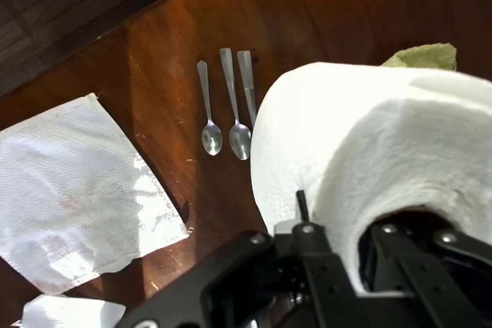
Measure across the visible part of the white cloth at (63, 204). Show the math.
Real span ~ 27.9 cm
Opposite edges: (22, 121), (99, 275)
Apparent span = sqrt((99 - 22)**2 + (275 - 121)**2) = 172 px
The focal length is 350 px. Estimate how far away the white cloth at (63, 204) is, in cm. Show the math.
Depth = focal length * real span / apparent span = 350 * 27.9 / 172 = 56.8 cm
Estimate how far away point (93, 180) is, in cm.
53.7
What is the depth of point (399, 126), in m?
0.128
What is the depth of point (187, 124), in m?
0.520
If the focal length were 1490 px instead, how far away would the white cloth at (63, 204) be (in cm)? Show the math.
Depth = focal length * real span / apparent span = 1490 * 27.9 / 172 = 241.7 cm
